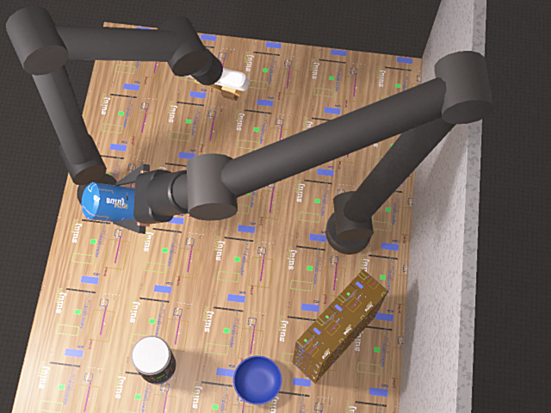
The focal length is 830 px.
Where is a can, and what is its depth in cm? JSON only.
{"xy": [153, 360], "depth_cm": 154.2}
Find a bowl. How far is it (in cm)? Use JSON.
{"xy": [257, 379], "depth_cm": 163.7}
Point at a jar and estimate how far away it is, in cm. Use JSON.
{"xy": [108, 202], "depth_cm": 147.0}
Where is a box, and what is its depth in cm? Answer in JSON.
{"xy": [338, 326], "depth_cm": 148.2}
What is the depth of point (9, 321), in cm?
239.5
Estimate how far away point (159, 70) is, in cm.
189.5
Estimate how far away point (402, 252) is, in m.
1.742
